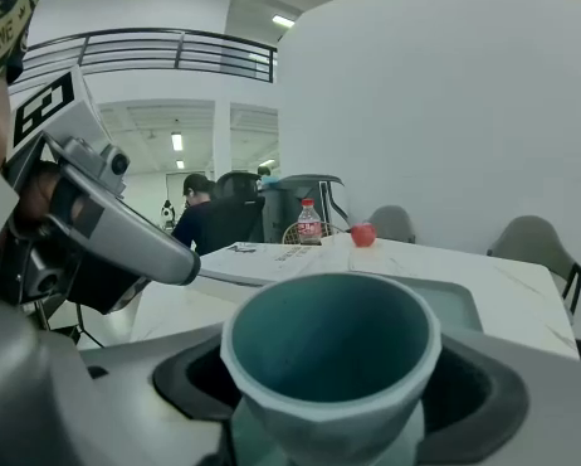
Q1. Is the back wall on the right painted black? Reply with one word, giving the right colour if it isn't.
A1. White

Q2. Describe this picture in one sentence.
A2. A gripper holds a teal cup above a white table in a bright indoor space, with a bottle, a red fruit and a seated person in the background.

Q3. How far is pixel (160, 136) from the cup at (332, 357)? Use meters. A rough figure will do.
A3. 5.01 m

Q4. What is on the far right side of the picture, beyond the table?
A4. It is a grey chair.

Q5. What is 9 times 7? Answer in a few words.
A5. It is 63.

Q6. Which is closer to the camera if you compare the tray at (463, 295) and the cup at (332, 357)?
A6. the cup

